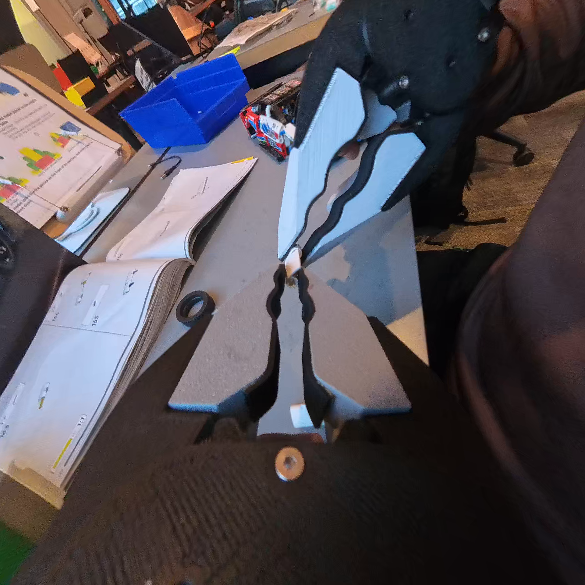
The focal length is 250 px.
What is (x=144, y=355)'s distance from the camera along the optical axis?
0.273 m

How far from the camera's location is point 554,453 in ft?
0.407

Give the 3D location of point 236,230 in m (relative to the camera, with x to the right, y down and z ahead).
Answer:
(-0.081, -0.090, 0.354)

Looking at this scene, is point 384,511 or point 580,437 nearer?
point 384,511

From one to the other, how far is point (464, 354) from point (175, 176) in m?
0.593

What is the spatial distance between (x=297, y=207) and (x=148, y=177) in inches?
25.17

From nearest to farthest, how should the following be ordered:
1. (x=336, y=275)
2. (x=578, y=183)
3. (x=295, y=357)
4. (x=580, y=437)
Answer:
1. (x=580, y=437)
2. (x=578, y=183)
3. (x=295, y=357)
4. (x=336, y=275)

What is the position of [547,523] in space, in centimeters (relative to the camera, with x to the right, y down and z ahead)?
(13.5, 12.2, 12.9)

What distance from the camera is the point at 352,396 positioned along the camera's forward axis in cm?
6.7

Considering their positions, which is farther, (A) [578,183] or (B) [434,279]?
(B) [434,279]

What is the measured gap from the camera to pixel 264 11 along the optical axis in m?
0.784

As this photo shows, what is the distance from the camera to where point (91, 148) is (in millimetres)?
513

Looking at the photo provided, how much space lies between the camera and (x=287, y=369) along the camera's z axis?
0.695 feet

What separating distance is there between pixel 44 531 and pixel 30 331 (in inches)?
10.28

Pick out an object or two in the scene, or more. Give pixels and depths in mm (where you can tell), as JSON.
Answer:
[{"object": "blue bin", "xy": [190, 104]}, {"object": "grey table", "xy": [247, 221], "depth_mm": 357}, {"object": "black tyre", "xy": [193, 308]}, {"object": "partly built lego car", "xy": [272, 126], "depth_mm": 408}, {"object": "open instruction booklet", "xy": [126, 300], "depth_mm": 290}]

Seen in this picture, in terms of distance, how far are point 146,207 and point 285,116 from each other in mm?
332

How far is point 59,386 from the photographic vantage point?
270mm

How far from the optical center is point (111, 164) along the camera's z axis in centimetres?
51.3
